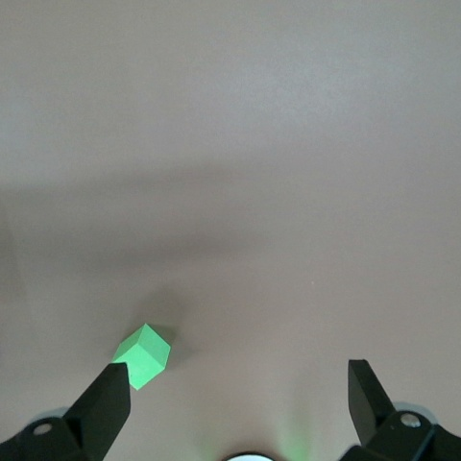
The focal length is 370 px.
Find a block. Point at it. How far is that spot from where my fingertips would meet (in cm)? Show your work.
Where the fingertips would meet: at (238, 367), depth ≈ 16.4 cm
Block: at (144, 351), depth ≈ 56.5 cm
Ahead = object depth − fingertip depth = 56.5 − 16.4 = 40.1 cm
Right of the fingertips ≈ -17.1 cm
Down from the fingertips ≈ 12.2 cm
Straight-line distance = √(ahead² + right² + down²) = √(40.1² + (-17.1)² + 12.2²) = 45.3 cm
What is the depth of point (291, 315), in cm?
63.0
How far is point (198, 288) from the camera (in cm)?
60.6
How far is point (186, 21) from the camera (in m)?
0.497
